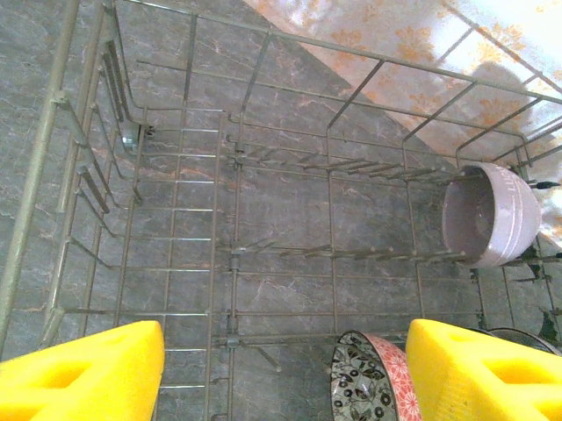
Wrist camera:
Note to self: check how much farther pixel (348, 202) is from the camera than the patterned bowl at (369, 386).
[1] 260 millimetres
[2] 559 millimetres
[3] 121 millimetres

3

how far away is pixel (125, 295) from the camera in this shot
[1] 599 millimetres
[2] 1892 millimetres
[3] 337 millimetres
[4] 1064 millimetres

3

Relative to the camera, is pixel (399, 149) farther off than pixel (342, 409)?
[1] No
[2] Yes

2

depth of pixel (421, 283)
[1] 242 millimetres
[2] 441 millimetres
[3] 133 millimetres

2

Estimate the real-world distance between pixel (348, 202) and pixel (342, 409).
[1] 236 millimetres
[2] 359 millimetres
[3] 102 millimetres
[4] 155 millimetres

1

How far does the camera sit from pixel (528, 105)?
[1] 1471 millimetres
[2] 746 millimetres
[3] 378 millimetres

3

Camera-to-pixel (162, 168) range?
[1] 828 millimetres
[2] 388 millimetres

2

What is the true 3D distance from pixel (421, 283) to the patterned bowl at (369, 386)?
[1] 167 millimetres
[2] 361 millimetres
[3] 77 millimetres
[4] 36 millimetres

1

